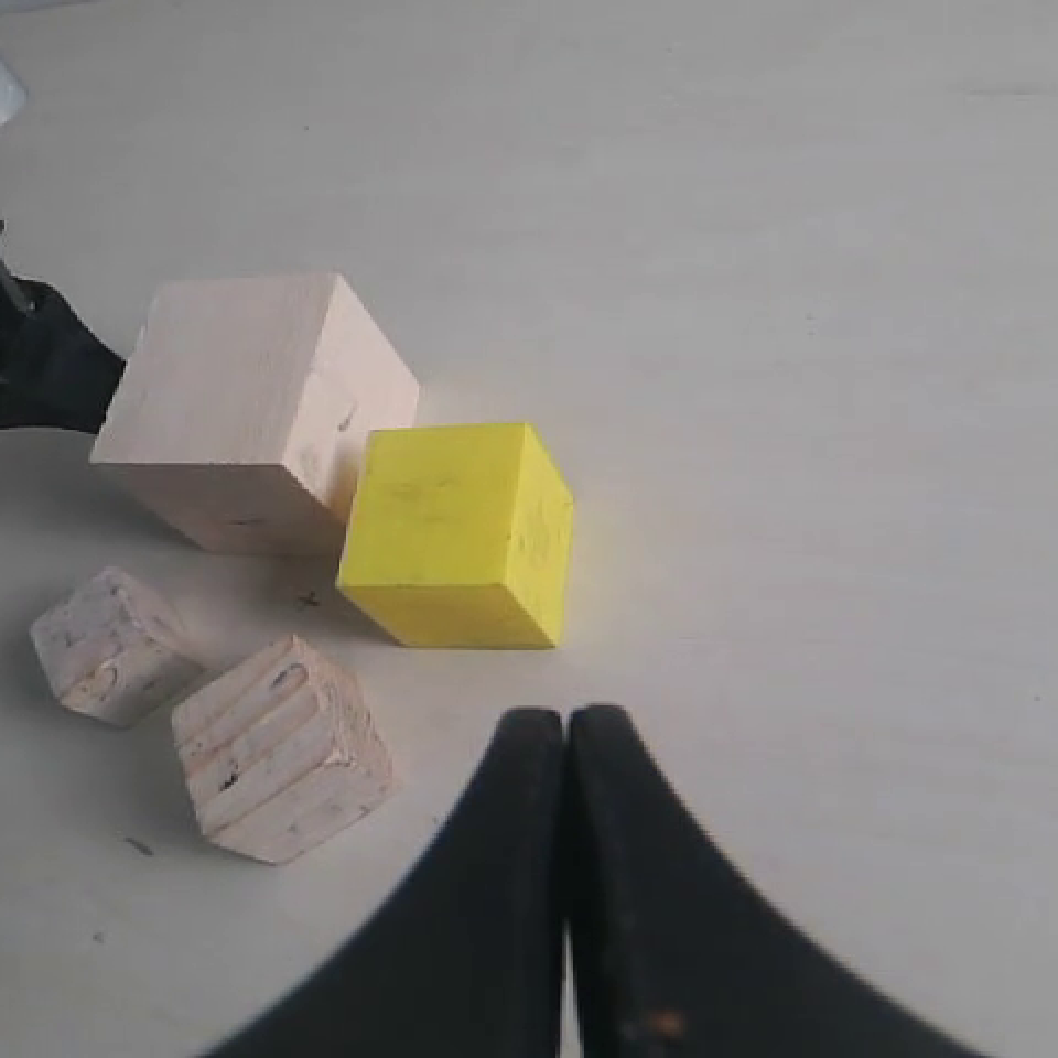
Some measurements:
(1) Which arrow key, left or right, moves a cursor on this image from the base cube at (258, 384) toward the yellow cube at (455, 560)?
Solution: Right.
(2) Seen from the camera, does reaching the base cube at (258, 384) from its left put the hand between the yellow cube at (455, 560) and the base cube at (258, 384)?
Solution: No.
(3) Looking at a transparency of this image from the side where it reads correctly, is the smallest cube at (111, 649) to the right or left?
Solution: Left.
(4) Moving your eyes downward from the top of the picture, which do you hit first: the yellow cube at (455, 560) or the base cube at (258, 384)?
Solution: The base cube.
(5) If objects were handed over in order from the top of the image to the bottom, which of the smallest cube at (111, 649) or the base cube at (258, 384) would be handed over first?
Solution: The base cube.
